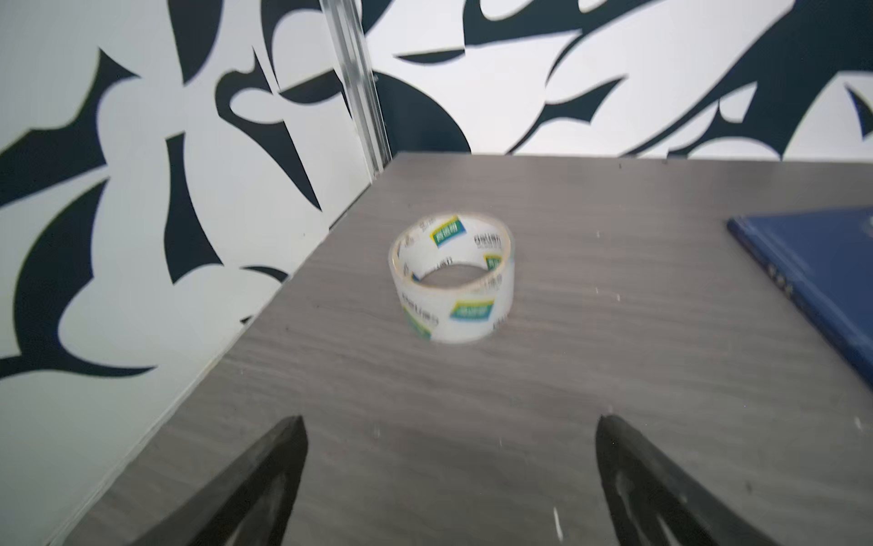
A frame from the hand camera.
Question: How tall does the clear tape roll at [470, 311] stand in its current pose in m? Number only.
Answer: 0.049

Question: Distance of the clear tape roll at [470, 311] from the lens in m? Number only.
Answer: 0.197

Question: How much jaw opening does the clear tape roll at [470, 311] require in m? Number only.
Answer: 0.080

